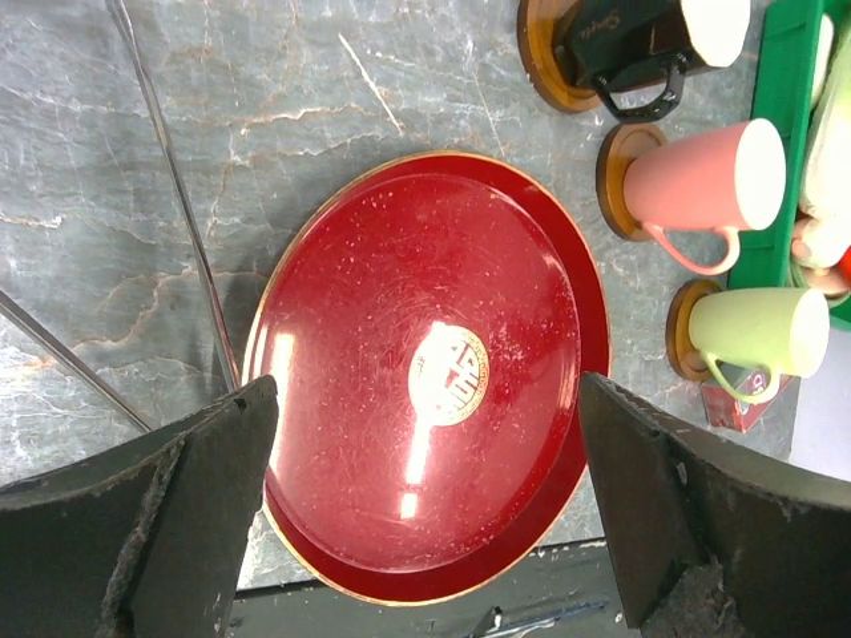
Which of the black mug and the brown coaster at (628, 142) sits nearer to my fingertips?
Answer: The black mug is the closer one.
